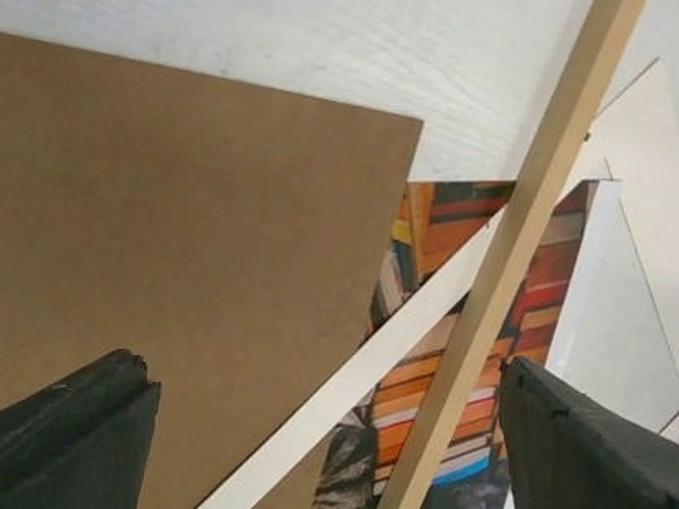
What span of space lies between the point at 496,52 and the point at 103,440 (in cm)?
25.1

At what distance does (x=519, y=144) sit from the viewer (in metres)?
0.339

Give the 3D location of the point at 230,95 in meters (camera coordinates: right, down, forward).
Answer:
(-0.039, -0.057, 0.259)

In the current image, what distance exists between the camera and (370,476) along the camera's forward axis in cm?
37.7

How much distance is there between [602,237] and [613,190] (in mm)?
27

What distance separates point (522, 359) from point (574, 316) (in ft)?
0.940

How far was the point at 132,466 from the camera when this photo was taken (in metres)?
0.134

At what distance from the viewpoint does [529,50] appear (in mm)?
321

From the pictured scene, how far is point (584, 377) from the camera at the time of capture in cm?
44.4

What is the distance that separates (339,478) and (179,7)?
0.240 metres

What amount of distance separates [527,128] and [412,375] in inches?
5.28

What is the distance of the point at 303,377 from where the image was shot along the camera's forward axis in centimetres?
32.6

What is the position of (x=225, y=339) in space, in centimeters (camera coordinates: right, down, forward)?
(-4.7, 3.6, 29.7)

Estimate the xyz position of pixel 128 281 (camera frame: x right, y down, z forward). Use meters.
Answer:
(-0.078, 0.010, 0.266)

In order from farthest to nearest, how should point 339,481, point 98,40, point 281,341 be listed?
point 339,481 > point 281,341 > point 98,40

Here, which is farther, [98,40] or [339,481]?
[339,481]

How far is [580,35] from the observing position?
0.331 m

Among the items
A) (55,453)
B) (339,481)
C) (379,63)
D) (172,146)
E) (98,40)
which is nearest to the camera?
(55,453)

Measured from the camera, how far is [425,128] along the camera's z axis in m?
0.309

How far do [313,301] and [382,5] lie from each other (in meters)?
0.124

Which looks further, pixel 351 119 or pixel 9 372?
pixel 351 119

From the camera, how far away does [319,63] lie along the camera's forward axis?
27.2 cm

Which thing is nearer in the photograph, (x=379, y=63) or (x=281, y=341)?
(x=379, y=63)
